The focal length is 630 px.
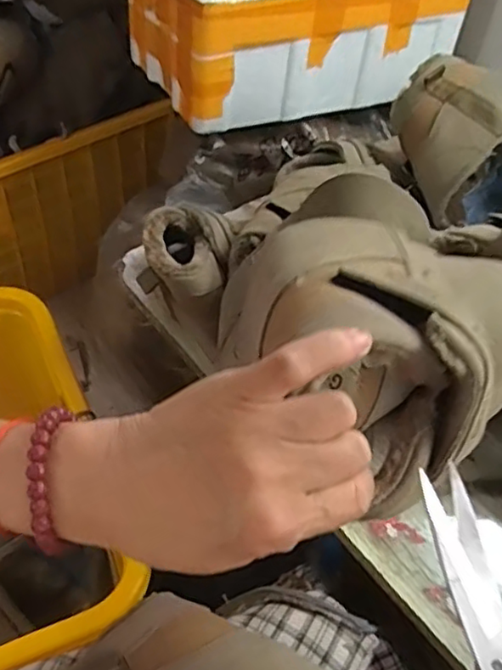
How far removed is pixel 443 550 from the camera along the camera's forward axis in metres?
0.249

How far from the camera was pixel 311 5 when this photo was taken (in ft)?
2.635

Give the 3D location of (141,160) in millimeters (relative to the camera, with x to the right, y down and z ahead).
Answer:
(-236, -370, 1359)

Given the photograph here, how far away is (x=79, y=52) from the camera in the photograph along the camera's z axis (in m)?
1.157

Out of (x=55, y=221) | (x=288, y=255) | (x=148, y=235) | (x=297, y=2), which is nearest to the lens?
(x=288, y=255)

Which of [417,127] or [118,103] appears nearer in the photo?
[417,127]

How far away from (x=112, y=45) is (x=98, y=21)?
0.146ft

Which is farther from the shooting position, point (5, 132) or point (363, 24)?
point (5, 132)

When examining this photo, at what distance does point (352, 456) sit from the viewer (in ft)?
0.829

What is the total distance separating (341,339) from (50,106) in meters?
1.140

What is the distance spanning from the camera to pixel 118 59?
120.3 cm

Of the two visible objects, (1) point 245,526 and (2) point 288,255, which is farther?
(2) point 288,255

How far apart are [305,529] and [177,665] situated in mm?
174

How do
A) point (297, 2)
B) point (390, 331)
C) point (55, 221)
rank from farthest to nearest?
1. point (55, 221)
2. point (297, 2)
3. point (390, 331)

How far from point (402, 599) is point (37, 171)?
1061 millimetres

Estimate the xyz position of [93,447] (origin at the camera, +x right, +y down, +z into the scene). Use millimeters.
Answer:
(-67, 48, 260)

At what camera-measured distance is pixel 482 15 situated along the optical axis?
96.9 cm

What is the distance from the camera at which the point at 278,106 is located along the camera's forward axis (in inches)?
34.49

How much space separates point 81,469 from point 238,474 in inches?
2.74

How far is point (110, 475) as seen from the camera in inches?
9.90

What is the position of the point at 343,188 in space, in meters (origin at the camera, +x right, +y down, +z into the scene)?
(0.071, -0.112, 0.504)

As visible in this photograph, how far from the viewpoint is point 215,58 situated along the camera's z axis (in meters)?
0.783

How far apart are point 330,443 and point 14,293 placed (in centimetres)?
75.5
